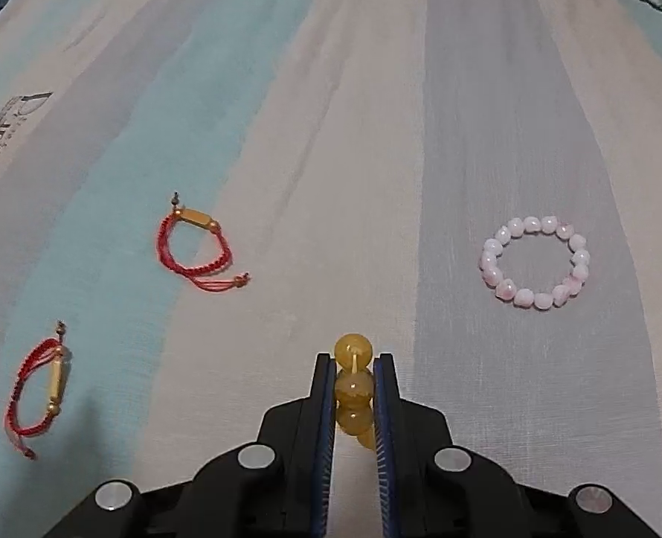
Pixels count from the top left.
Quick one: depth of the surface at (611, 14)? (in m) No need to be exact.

0.46 m

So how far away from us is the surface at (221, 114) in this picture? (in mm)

400 mm

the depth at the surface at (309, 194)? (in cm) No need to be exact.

33 cm

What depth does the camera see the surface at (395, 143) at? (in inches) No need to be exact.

14 in

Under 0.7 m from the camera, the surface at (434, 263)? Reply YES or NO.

YES

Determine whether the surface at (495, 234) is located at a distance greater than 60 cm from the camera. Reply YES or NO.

NO

